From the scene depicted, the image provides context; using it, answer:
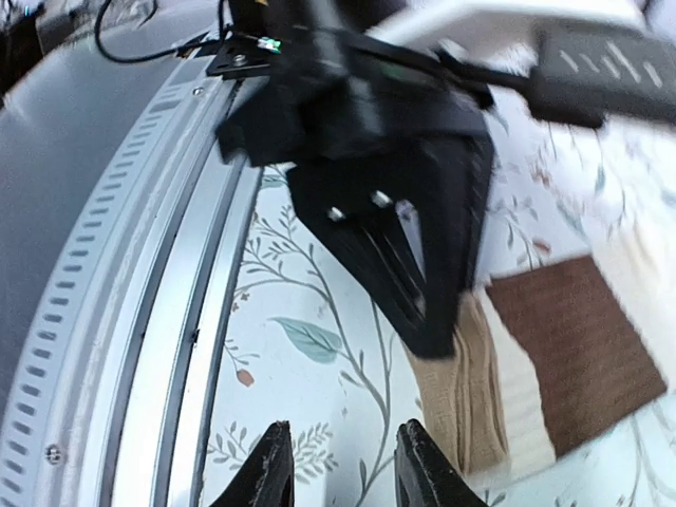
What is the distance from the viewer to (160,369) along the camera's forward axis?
0.143m

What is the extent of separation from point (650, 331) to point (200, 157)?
0.285 meters

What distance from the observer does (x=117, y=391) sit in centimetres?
13.7

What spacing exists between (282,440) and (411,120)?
8.8 cm

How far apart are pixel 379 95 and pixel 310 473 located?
0.419ft

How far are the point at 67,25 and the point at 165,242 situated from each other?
97.3 cm

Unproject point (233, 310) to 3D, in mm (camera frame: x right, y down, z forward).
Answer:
(-49, 27, 159)

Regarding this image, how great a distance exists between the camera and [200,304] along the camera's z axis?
16.2 centimetres

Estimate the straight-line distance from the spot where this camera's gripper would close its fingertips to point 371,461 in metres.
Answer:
0.038

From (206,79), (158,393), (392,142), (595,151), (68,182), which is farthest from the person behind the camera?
(206,79)

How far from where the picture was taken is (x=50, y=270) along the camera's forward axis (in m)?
0.178

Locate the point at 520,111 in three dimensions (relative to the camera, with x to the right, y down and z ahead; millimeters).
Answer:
(135, -105, 233)

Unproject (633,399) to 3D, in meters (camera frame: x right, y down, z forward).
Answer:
(0.131, 0.066, 0.114)

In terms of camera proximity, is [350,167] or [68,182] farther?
[68,182]

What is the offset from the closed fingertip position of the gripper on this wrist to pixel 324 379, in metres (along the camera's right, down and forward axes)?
(-0.007, -0.001, 0.045)

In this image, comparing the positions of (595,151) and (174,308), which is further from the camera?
(595,151)

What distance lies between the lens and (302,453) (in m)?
0.122

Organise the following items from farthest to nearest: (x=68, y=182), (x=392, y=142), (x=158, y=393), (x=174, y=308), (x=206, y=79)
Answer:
(x=206, y=79), (x=68, y=182), (x=174, y=308), (x=158, y=393), (x=392, y=142)

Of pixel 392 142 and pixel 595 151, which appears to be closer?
pixel 392 142

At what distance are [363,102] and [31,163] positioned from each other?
0.358m

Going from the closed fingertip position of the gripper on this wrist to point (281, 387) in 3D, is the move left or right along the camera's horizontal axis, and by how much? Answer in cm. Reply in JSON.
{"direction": "left", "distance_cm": 2.5}

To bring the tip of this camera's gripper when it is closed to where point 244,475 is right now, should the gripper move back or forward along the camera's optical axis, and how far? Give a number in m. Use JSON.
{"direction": "back", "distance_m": 0.028}

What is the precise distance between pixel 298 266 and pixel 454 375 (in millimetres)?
86

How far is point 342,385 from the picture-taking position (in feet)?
0.449

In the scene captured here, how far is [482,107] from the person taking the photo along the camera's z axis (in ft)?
0.449

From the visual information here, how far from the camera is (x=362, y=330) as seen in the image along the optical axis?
0.150 m

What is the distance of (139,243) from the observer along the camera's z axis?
18.4 cm
